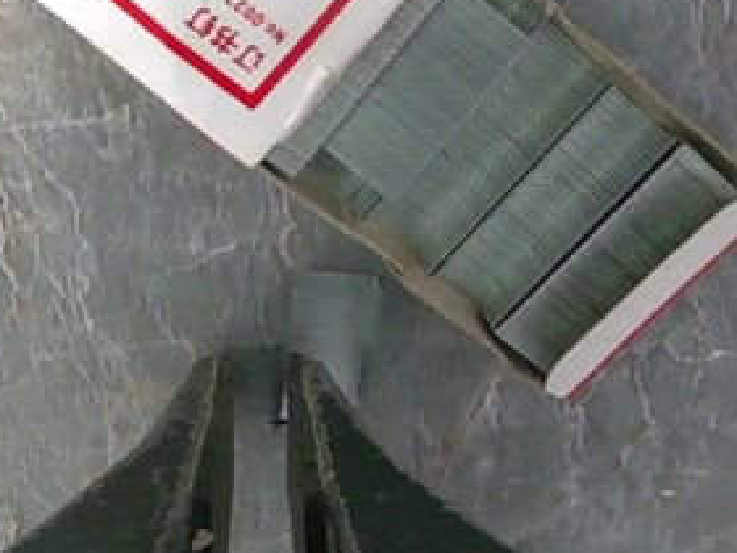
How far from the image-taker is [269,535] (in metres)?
0.166

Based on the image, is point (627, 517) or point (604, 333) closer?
point (604, 333)

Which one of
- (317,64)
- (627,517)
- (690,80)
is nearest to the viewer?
(317,64)

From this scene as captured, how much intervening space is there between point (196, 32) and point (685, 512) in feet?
0.379

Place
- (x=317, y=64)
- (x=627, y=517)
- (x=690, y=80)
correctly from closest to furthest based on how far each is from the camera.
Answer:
(x=317, y=64) → (x=690, y=80) → (x=627, y=517)

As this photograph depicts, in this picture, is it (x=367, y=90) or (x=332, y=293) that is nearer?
(x=367, y=90)

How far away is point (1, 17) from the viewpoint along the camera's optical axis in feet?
0.409

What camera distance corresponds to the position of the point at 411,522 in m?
0.089

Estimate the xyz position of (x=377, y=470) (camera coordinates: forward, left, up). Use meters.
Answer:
(0.102, -0.001, -0.019)

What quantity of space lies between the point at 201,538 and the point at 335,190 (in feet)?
0.188

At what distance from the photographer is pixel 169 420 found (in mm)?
117

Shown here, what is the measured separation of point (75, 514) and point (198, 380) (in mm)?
45

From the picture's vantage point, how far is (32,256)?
0.139 metres

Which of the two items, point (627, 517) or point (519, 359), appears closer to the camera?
point (519, 359)

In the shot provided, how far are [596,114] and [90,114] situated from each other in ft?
0.222

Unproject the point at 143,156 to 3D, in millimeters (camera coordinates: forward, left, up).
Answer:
(135, 30, 16)

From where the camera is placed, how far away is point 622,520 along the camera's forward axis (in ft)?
0.575

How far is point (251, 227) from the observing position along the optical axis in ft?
0.467

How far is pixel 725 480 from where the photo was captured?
175mm

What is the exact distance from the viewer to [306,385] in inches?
5.22

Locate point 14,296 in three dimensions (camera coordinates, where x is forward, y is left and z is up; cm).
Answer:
(14.1, 5.0, -0.3)
